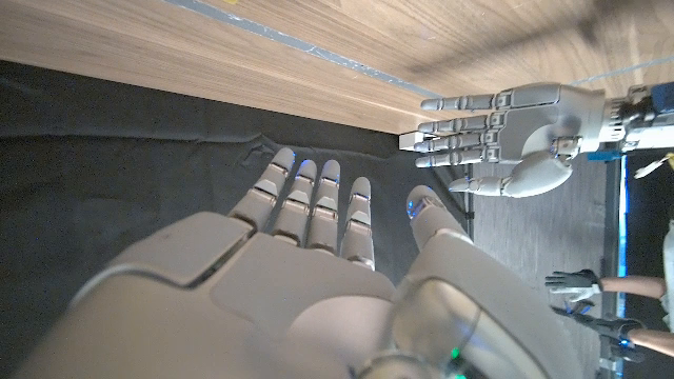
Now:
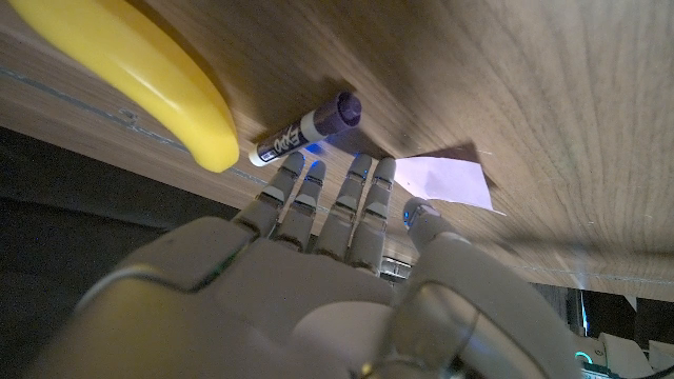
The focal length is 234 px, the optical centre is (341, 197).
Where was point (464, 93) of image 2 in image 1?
out of view
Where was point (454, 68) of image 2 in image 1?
out of view
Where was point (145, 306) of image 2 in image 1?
on the gripper
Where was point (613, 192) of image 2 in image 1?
out of view
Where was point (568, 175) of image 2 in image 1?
out of view
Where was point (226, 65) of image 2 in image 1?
out of view
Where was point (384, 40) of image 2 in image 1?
out of view
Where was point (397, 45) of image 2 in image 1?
out of view
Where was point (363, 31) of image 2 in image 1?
out of view
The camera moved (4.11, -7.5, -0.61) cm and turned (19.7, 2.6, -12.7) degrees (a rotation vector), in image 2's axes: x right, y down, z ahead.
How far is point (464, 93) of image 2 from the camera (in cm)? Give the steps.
Match in image 1: out of view, so can't triangulate
Depth ≈ 11.3 cm
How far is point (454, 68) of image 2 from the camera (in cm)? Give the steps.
Match in image 1: out of view, so can't triangulate
Depth ≈ 10.3 cm
